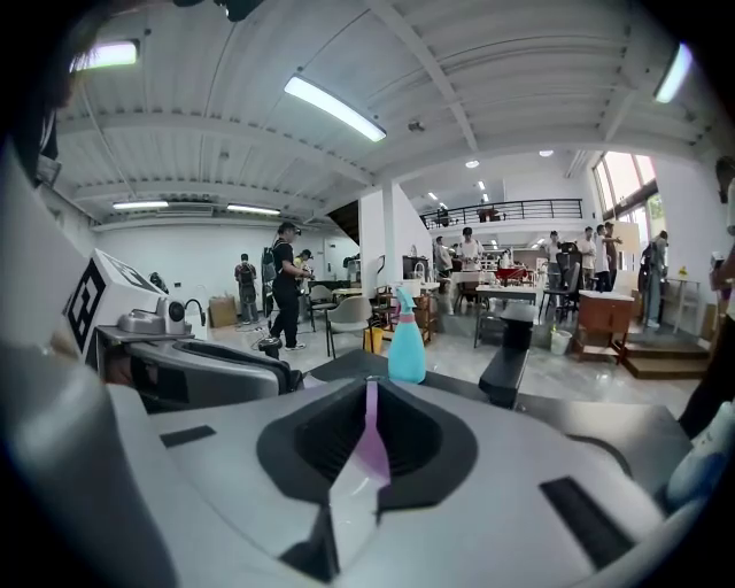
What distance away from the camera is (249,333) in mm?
2903

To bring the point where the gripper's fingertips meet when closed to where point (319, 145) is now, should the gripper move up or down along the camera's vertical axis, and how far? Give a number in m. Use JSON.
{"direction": "up", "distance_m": 2.176}

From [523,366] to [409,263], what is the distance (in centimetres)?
337.8

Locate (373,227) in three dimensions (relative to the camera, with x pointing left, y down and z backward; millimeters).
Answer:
(-66, -1475, -3779)

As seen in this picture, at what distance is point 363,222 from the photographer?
359.0 centimetres

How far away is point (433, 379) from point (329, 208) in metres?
4.339

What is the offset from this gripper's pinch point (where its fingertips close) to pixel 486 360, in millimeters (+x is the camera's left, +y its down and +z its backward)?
(-1307, 700, -1570)

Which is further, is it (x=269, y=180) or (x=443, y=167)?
(x=269, y=180)

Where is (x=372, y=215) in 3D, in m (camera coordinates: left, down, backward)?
(-0.040, -1.757, -3.718)

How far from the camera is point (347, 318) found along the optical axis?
1.687 m

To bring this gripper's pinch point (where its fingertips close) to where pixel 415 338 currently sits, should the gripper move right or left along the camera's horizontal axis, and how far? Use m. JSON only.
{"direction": "right", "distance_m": 0.099}

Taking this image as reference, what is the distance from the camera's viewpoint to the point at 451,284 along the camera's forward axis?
8.636 feet

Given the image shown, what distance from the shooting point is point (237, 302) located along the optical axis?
4026 millimetres

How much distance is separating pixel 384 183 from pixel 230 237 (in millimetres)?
4112

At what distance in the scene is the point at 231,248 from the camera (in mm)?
3812

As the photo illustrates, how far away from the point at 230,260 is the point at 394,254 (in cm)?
424.4

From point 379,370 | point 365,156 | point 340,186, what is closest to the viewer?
point 379,370

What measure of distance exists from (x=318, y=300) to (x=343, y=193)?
235.7 cm

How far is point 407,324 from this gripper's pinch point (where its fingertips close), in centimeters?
25.8

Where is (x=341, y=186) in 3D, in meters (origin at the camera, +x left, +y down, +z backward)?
(0.621, -2.270, -3.330)

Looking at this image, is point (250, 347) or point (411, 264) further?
point (411, 264)

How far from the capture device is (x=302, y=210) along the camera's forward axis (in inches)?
170.84

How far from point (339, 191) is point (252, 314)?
349.2 cm

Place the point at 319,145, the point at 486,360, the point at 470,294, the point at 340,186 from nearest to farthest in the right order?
the point at 486,360 < the point at 319,145 < the point at 470,294 < the point at 340,186

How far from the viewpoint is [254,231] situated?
4.161 meters

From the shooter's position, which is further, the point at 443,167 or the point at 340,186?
the point at 340,186

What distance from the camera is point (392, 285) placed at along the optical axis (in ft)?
7.439
